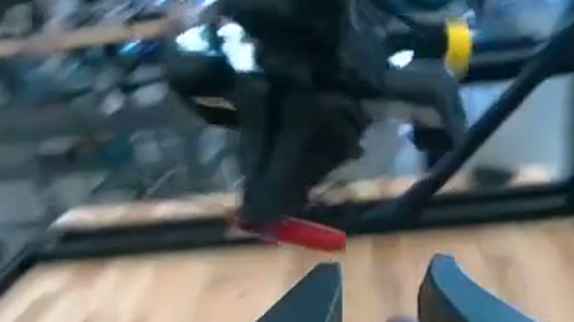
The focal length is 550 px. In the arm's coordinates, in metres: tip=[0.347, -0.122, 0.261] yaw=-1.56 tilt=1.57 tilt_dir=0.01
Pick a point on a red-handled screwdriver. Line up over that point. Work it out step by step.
Red-handled screwdriver: at (293, 234)
Where the gripper would land: below the image
Offset right in the image ≈ -0.045 m
Offset up in the image ≈ 0.188 m
Image right, in the arm's axes = (cos(yaw), sin(yaw)) = (cos(-1.56), sin(-1.56)) = (0.011, -1.000)
Image up, in the arm's axes = (-sin(yaw), cos(yaw)) = (1.000, 0.011)
Move = offset right × image right + offset up × image up = -0.045 × (0.011, -1.000) + 0.188 × (1.000, 0.011) = (0.188, 0.047) m
New position = tip + move = (0.347, -0.122) + (0.188, 0.047) = (0.535, -0.075) m
Length of the move = √(0.188² + 0.047²) = 0.194 m
Already lined up (within 0.02 m)? 0.194 ≥ 0.02, so no
